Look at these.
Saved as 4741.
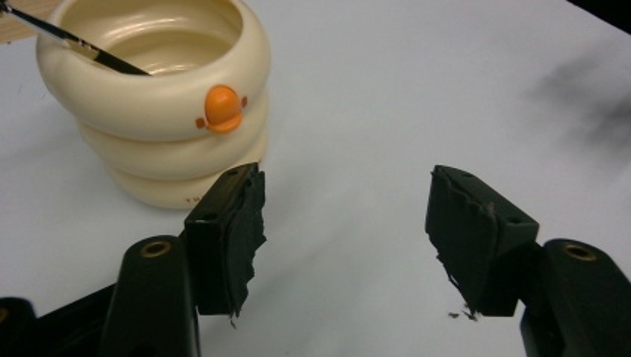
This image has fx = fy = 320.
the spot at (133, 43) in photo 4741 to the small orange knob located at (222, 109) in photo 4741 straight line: 9.6 cm
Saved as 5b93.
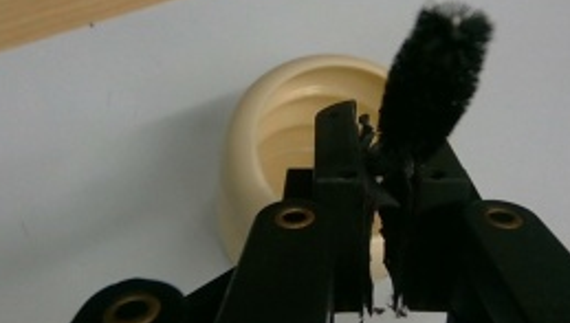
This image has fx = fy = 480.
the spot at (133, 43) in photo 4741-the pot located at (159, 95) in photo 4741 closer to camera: the pot located at (159, 95) in photo 4741
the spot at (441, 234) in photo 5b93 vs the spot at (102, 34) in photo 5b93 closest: the spot at (441, 234) in photo 5b93
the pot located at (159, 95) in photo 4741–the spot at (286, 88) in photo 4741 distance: 15.8 cm
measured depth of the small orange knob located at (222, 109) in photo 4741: 13.9 cm
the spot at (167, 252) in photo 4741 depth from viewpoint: 6.8 cm
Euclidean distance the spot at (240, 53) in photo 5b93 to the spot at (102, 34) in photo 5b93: 8.8 cm
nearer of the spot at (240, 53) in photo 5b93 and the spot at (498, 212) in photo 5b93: the spot at (498, 212) in photo 5b93
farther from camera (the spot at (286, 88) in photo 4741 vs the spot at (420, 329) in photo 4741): the spot at (286, 88) in photo 4741
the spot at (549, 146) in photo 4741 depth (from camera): 28.9 cm
